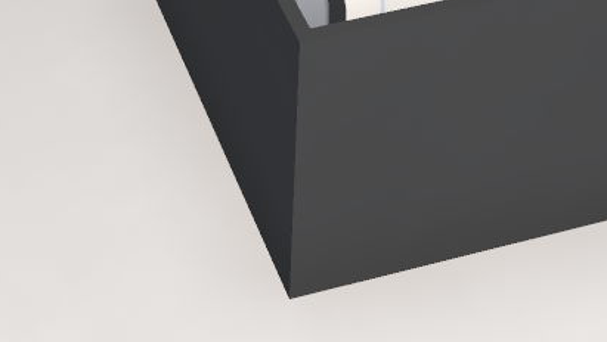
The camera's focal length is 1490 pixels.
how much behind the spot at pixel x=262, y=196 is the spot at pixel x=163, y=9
9.8 cm
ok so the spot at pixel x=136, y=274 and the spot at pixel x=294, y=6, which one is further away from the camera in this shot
The spot at pixel x=136, y=274
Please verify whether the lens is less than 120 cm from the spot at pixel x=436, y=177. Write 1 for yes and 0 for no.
1
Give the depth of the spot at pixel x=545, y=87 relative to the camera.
49.7 cm
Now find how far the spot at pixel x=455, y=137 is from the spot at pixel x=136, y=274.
12.6 cm
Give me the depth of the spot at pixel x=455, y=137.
49.9 cm
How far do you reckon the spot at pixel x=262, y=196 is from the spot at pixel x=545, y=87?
10.8 cm
